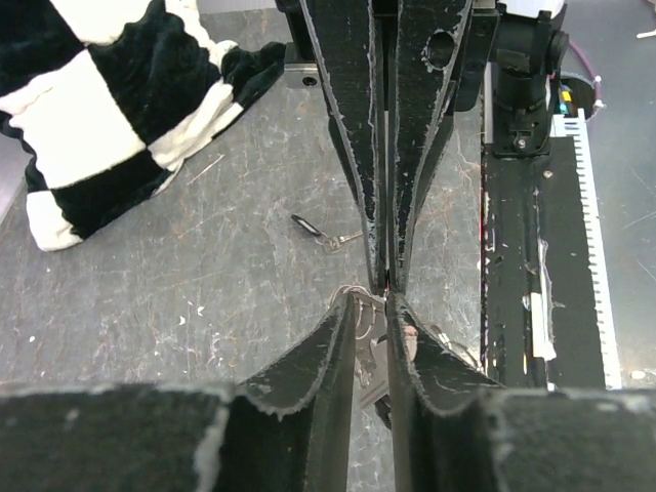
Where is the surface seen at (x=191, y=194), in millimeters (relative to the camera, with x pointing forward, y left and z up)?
(647, 190, 73)

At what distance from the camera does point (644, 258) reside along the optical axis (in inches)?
17.32

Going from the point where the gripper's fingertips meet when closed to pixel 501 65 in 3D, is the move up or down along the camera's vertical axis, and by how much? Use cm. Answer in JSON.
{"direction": "up", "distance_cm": 22.8}

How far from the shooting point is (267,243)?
22.63 inches

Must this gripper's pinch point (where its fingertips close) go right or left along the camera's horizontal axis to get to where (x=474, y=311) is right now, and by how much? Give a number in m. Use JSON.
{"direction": "right", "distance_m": 0.144}

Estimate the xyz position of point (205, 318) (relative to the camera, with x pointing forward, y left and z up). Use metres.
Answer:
(0.545, 0.144, -0.086)

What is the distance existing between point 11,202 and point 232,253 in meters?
0.399

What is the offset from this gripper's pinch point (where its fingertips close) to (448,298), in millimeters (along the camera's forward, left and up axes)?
(330, -119, -39)

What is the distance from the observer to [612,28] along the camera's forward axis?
1.987 feet

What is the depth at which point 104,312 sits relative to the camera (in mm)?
586

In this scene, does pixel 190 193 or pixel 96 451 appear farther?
pixel 190 193

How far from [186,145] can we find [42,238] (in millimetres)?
226

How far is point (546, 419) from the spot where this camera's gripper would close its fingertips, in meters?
0.118

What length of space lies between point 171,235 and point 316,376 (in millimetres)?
577

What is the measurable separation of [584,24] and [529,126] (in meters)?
0.234

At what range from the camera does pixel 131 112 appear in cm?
58.2

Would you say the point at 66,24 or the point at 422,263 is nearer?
the point at 422,263

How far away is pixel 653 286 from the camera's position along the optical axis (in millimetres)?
425

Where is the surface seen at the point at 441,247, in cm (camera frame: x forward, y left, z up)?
(51.0, -13.3, -0.2)

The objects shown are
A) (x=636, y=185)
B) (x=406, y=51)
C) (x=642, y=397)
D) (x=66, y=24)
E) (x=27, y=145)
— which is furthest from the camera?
(x=27, y=145)

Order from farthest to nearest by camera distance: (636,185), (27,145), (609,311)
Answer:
(27,145), (636,185), (609,311)

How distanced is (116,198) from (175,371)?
261 mm

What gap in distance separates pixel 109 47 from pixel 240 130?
0.191 metres

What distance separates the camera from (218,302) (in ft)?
1.808

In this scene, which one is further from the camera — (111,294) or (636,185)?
(111,294)

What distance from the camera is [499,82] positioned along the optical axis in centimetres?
54.8

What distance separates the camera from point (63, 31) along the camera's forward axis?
0.560 m
